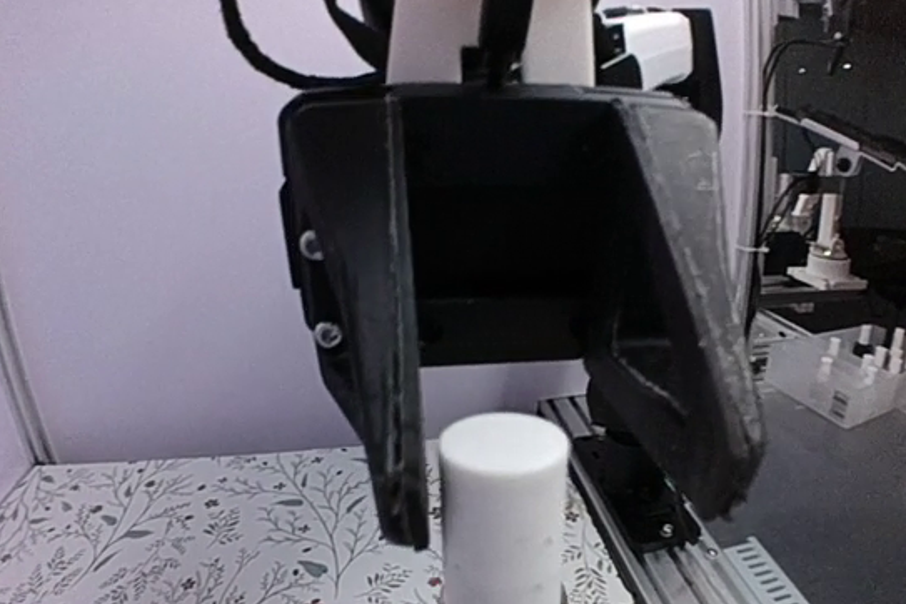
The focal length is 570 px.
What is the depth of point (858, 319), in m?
1.203
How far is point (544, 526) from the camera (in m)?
0.062
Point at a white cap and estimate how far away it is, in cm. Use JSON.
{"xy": [503, 463], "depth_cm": 6.0}
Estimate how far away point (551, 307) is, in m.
0.139
